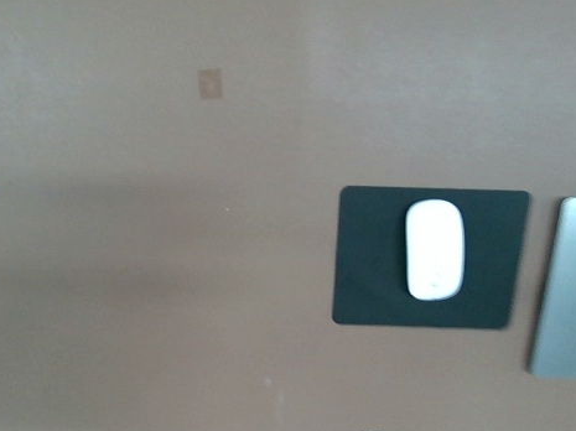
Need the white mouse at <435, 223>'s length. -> about 11.4 centimeters
